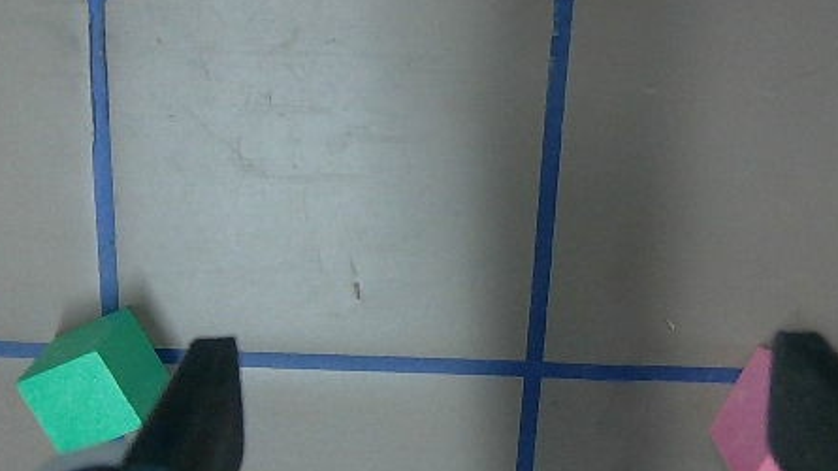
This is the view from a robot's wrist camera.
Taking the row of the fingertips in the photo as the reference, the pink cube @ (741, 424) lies below it.
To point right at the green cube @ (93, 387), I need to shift 0.19 m to the left and 0.15 m down.
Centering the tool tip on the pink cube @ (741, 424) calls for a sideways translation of 0.15 m to the right.
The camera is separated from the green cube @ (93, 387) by 0.45 m.
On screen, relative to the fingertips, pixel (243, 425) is lower.
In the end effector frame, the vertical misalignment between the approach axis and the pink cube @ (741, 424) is 0.19 m down.
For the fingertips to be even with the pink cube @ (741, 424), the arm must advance 0.30 m.
